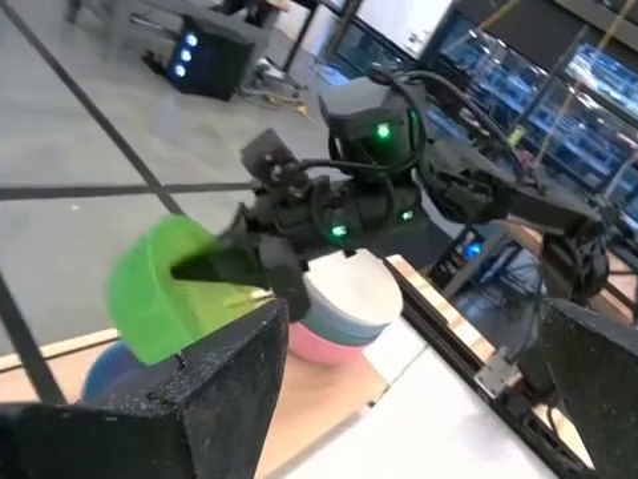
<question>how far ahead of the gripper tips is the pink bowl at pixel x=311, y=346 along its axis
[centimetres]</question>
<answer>34.3 centimeters</answer>
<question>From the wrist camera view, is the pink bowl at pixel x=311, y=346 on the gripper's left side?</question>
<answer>yes</answer>
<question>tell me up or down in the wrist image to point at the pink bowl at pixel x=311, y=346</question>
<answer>down</answer>
